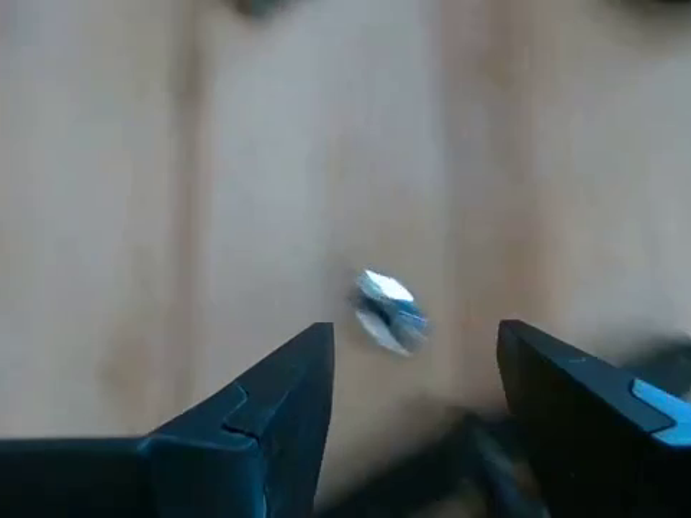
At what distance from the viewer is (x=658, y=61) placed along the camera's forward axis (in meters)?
0.156

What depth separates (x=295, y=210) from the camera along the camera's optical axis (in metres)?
0.152

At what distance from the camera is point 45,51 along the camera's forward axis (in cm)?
16.3

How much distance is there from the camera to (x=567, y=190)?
0.492 ft

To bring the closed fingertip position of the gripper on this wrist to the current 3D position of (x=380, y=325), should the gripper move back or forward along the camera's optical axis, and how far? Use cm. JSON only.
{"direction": "forward", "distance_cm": 3.7}

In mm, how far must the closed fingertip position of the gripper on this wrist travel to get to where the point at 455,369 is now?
41

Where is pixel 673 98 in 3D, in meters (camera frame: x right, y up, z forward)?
(0.114, 0.056, 0.153)

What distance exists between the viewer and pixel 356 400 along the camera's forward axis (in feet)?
0.466

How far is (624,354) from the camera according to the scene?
0.463ft

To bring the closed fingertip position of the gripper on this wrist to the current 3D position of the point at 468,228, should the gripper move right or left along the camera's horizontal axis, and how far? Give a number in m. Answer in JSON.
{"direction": "right", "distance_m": 0.022}

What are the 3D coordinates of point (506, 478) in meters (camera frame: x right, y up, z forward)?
(0.046, -0.063, 0.129)

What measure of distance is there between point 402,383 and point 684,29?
0.159 meters

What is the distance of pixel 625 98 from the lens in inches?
6.07

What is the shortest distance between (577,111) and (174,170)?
136 millimetres

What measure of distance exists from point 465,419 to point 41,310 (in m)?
0.135

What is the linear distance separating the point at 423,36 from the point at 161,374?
140 millimetres

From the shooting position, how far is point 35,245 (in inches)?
6.02

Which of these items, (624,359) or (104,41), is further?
(104,41)

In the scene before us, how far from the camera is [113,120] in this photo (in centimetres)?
15.9

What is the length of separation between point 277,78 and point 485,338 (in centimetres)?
11.0

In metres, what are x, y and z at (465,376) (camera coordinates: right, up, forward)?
(0.037, -0.036, 0.142)

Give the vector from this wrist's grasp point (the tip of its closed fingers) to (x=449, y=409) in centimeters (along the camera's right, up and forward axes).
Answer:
(1.4, -2.7, 3.3)

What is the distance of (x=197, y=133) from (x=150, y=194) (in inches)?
1.00
